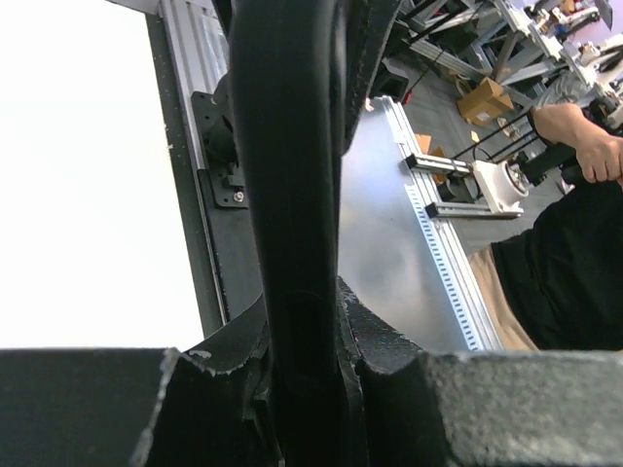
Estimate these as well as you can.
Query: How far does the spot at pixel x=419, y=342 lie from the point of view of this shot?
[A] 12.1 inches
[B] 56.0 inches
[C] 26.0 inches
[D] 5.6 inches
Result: C
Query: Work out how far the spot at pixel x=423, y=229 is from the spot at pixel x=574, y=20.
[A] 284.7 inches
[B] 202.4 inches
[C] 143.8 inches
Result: C
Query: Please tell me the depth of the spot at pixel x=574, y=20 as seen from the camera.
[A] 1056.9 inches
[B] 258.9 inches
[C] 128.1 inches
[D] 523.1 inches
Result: C
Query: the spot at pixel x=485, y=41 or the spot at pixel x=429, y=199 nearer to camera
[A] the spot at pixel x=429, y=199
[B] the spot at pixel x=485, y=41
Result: A
